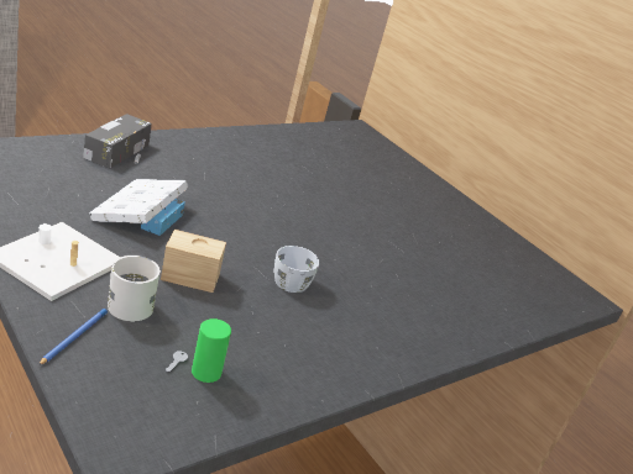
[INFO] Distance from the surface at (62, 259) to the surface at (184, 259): 0.177 meters
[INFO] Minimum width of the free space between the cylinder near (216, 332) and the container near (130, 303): 0.108 meters
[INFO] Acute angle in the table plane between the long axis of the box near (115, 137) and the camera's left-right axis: 71°
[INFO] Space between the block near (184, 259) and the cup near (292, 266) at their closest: 0.081 meters
